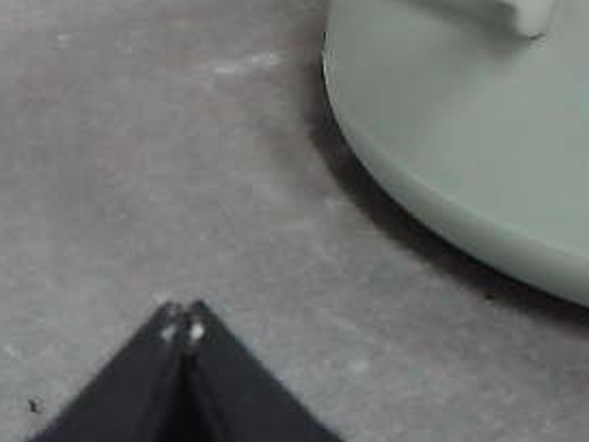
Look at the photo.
What's the camera's distance to the spot at pixel 78,242, in inches? Roughly is fine. Just the number. Answer: 13
How far back from the lens is the spot at pixel 311,367, in inches? Roughly is fine. Just the number. Answer: 12
Please report the distance between the lens and the spot at pixel 225,48. In inches, please. Roughly is fine. Just the number. Answer: 18
Quick one: depth of the spot at pixel 357,63, in inches? Roughly is fine. Just the number. Answer: 13
Can you tell if the spot at pixel 169,123 is closer to the camera than the spot at pixel 434,277? Reply YES or NO. Answer: NO
What distance is the spot at pixel 352,35 from the camera at, in inches? Roughly is fine. Just the number. Answer: 13
If you measured straight from the spot at pixel 225,48 to the spot at pixel 434,277 with a ruler, what would you get, in inches? Roughly is fine. Just the number. Answer: 7
